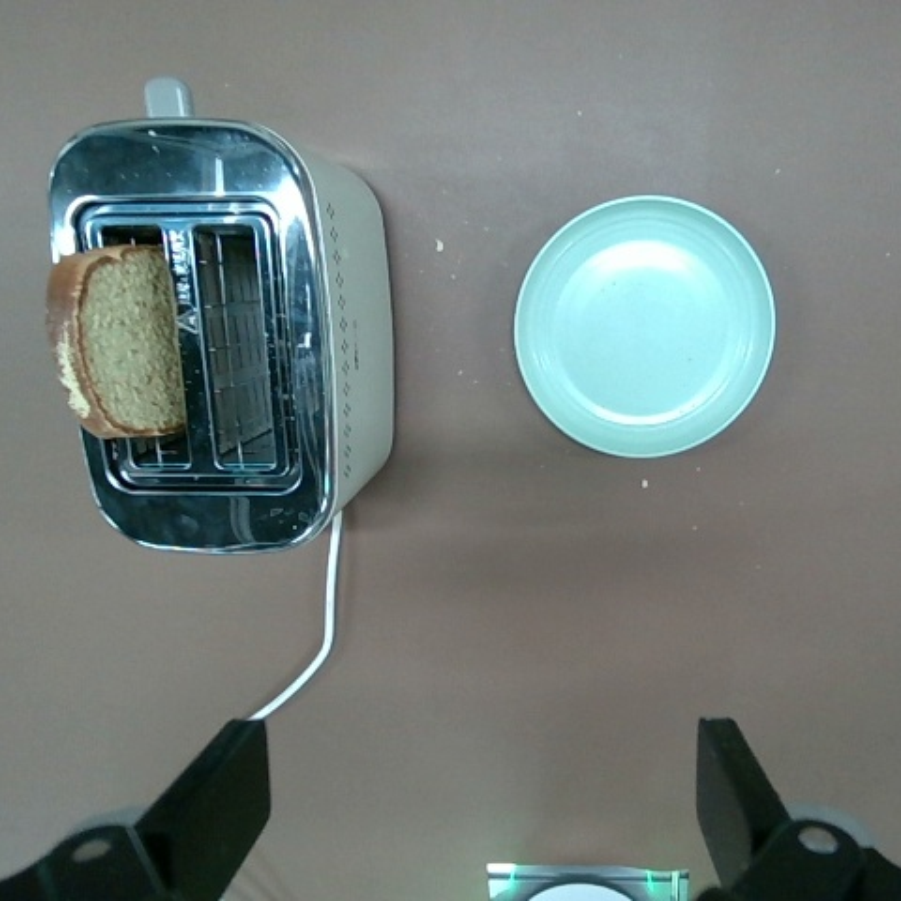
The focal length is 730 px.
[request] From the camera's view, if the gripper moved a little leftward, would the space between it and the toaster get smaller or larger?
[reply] Smaller.
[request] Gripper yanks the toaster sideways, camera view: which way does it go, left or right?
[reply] Right.
